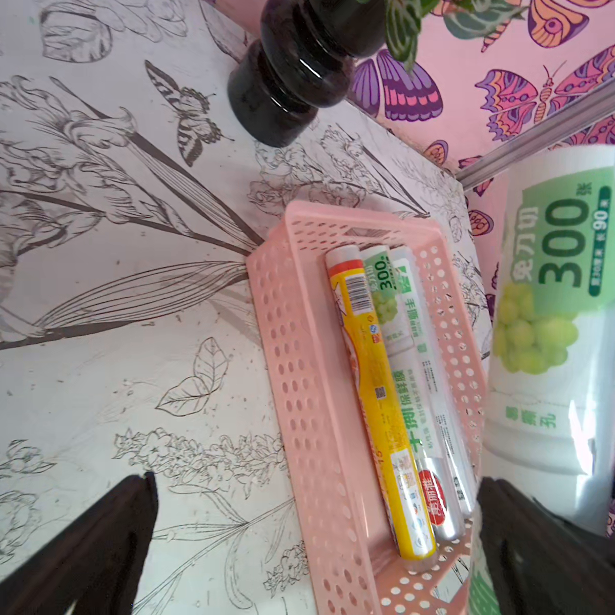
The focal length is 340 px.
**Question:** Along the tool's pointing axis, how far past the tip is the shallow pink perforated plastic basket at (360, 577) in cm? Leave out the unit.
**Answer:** 7.1

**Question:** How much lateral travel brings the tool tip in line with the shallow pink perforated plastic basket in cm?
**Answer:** right: 3.0

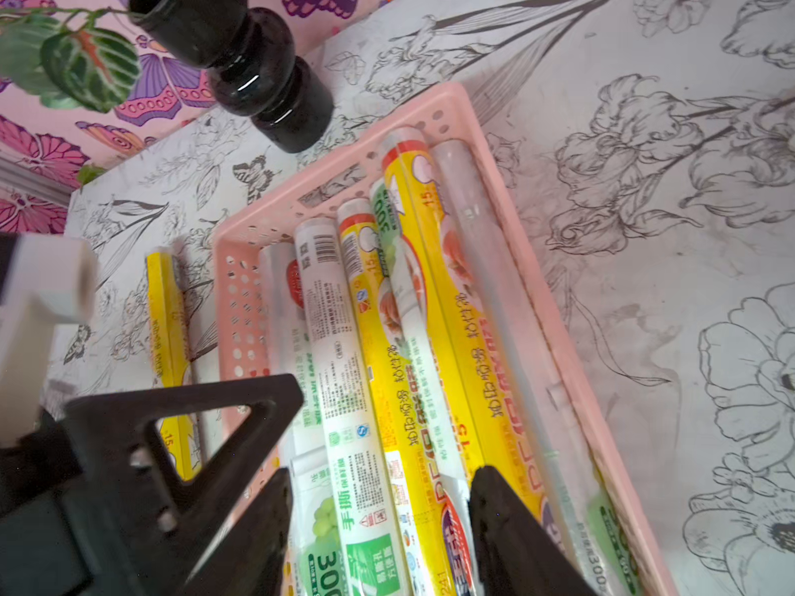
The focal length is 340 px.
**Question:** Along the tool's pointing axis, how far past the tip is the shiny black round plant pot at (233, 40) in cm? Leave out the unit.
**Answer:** 31.0

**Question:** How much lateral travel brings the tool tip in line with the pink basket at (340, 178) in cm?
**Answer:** left: 4.1

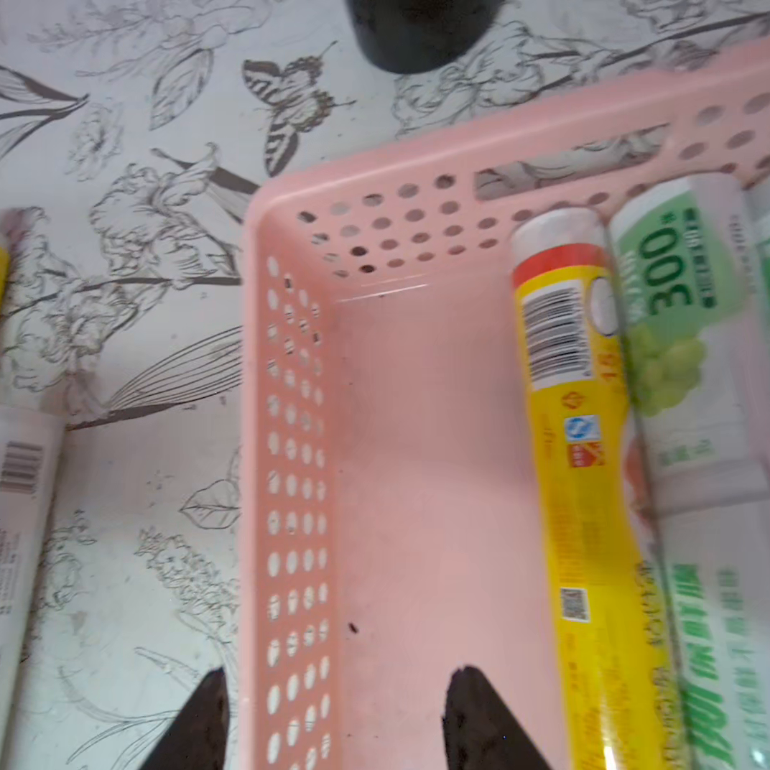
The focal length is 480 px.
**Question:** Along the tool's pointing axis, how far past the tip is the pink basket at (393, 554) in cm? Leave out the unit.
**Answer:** 12.3

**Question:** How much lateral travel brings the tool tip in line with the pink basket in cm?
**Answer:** right: 2.4

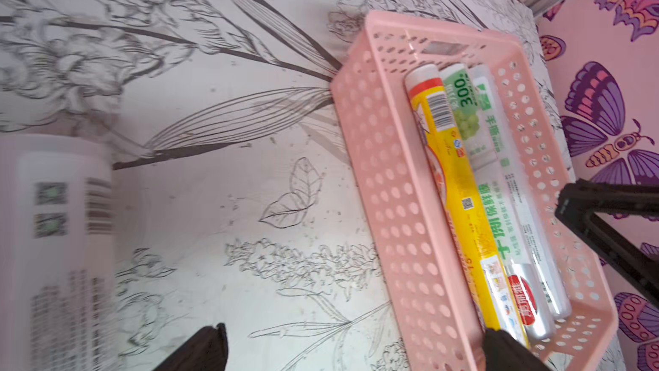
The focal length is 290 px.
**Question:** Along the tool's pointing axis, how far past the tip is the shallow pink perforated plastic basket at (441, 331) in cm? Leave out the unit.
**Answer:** 8.0

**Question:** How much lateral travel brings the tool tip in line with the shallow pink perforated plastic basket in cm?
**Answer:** right: 6.4

